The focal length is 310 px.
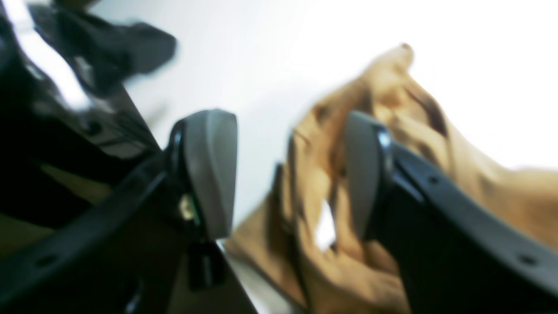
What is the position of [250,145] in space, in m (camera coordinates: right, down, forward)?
(-0.024, -0.010, 0.257)

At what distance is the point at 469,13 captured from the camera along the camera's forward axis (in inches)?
9.63

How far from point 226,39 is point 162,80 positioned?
3.09 inches

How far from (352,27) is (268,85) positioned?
93mm

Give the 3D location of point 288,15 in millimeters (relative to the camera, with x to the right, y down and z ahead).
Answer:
(10, -141, 303)

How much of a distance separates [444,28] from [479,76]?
0.053 metres

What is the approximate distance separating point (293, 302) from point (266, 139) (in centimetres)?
12.4

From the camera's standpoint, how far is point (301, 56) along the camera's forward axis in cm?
27.9

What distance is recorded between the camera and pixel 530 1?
234 millimetres

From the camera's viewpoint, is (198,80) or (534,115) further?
(198,80)

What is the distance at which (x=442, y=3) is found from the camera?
0.256 m

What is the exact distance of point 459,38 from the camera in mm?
238

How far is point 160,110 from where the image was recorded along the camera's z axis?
0.997ft

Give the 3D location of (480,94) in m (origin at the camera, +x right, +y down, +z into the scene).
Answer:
(0.146, -0.045, 0.216)

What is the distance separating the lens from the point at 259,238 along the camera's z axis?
0.714 ft

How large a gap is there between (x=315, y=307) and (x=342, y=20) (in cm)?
24.1

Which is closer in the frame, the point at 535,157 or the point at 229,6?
the point at 535,157

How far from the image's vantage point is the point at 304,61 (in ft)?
0.904

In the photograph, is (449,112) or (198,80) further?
(198,80)

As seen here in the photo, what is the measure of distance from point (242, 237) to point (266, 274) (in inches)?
1.21

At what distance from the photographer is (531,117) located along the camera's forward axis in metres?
0.200
